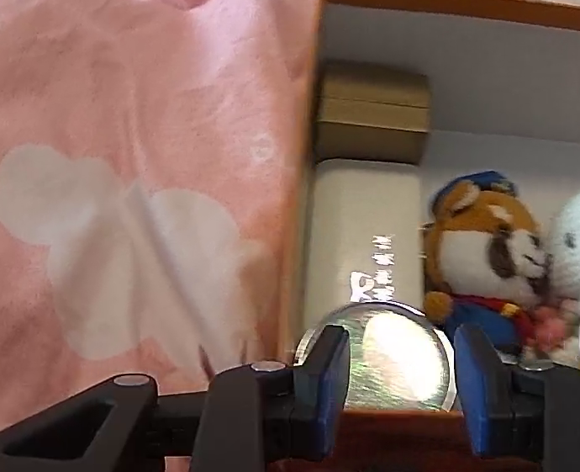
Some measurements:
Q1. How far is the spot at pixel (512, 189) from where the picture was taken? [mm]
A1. roughly 313 mm

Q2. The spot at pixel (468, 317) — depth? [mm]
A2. roughly 279 mm

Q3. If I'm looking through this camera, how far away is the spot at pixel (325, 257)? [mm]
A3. roughly 322 mm

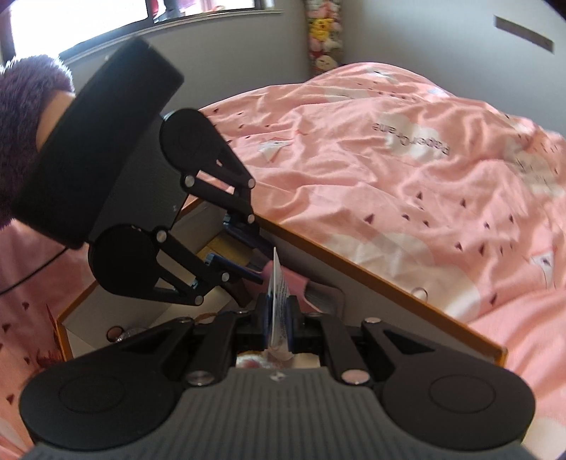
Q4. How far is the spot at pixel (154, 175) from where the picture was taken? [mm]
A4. roughly 143 mm

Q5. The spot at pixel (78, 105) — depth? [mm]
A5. roughly 62 mm

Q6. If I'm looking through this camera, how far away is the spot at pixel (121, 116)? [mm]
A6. roughly 77 mm

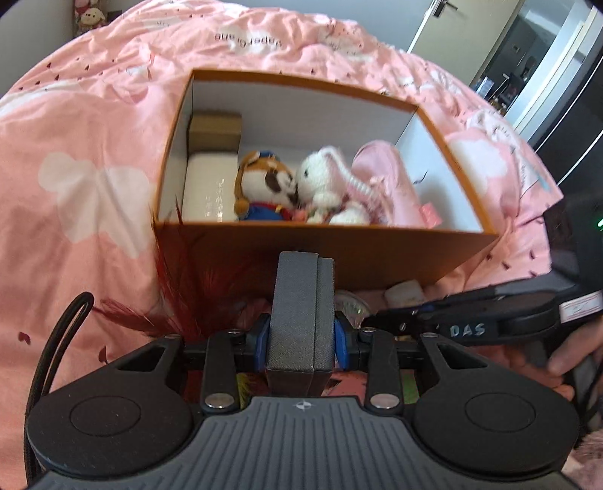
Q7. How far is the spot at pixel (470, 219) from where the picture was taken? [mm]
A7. roughly 266 mm

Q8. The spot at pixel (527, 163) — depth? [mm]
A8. roughly 338 mm

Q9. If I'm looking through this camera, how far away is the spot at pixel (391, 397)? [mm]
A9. roughly 60 mm

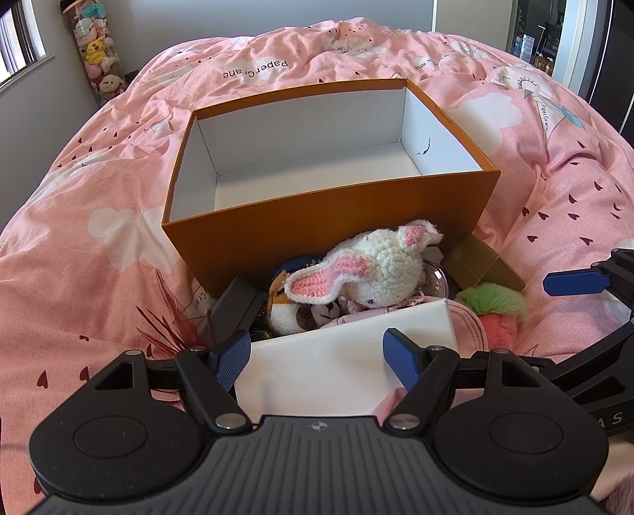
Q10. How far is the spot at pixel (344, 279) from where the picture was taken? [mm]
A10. roughly 186 mm

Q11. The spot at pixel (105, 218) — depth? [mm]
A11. roughly 290 mm

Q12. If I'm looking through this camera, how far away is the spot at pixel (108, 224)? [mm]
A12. roughly 284 mm

